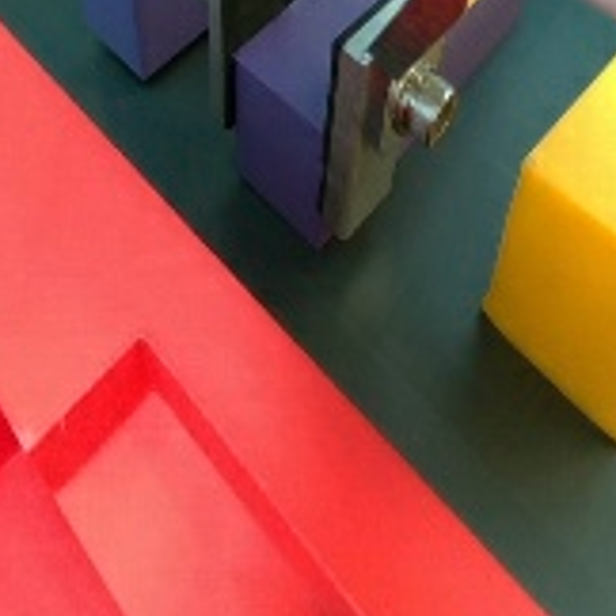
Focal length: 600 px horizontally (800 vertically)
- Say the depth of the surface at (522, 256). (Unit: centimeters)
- roughly 12.4 cm
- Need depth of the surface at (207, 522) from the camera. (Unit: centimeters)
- roughly 7.5 cm
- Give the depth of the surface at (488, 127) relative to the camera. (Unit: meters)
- roughly 0.172 m
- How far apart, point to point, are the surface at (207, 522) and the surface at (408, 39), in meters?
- roughly 0.085 m
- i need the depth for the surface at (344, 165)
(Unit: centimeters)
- roughly 13.5 cm
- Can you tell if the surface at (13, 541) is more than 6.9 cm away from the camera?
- yes
